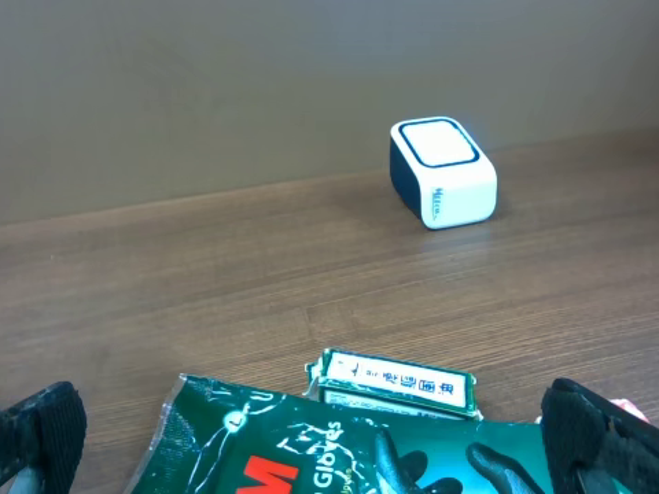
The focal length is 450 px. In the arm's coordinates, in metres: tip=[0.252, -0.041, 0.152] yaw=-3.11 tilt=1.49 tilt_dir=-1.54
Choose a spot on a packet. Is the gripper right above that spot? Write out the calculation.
Packet: at (246, 439)
Spot straight below the gripper: below the image
Offset right in the image ≈ -0.050 m
Offset up in the image ≈ 0.102 m
Image right, in the arm's axes = (cos(yaw), sin(yaw)) = (cos(-3.11), sin(-3.11)) = (-1.000, -0.032)
Image up, in the arm's axes = (-sin(yaw), cos(yaw)) = (0.032, -1.000)
Move = offset right × image right + offset up × image up = -0.050 × (-1.000, -0.032) + 0.102 × (0.032, -1.000) = (0.053, -0.100) m
Goal = tip + move = (0.252, -0.041) + (0.053, -0.100) = (0.305, -0.141) m
Distance to move = √(0.053² + (-0.100)²) = 0.113 m
Lined up (within 0.02 m)? 0.113 ≥ 0.02, so no
